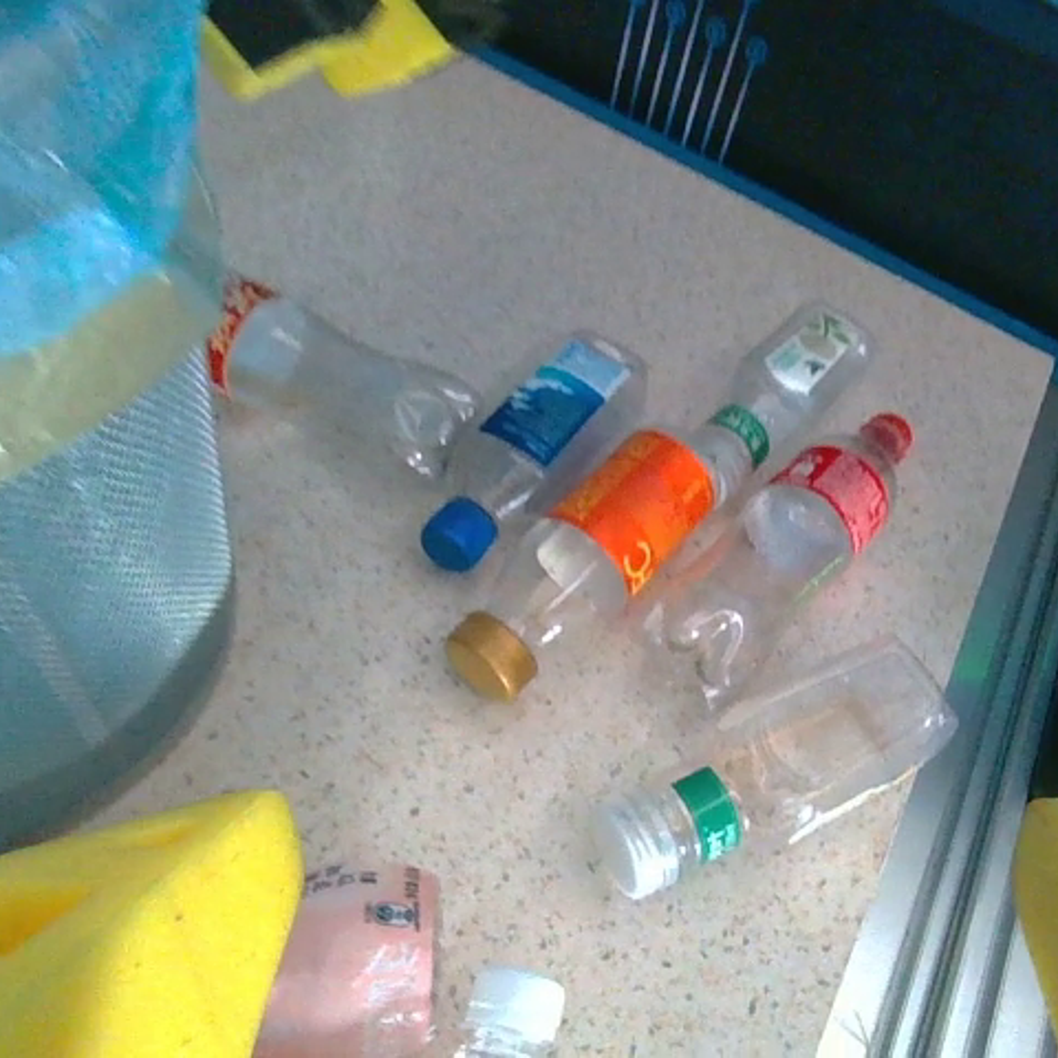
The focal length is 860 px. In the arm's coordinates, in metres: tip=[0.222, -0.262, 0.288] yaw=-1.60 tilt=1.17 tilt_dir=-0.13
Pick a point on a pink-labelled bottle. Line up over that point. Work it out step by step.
Pink-labelled bottle: pixel (366, 959)
Where the gripper would land: below the image
Error right in the image ~ -0.042 m
Error up in the image ~ 0.029 m
Image right, in the arm's axes = (cos(yaw), sin(yaw)) = (cos(-1.60), sin(-1.60)) = (-0.029, -1.000)
Image up, in the arm's axes = (-sin(yaw), cos(yaw)) = (1.000, -0.029)
Move = error right * image right + error up * image up = -0.042 * (-0.029, -1.000) + 0.029 * (1.000, -0.029) = (0.030, 0.041) m
Goal = tip + move = (0.222, -0.262) + (0.030, 0.041) = (0.252, -0.221) m
Length of the move = sqrt(0.030**2 + 0.041**2) = 0.051 m
Lined up before the move (within 0.02 m)? 0.051 >= 0.02, so no
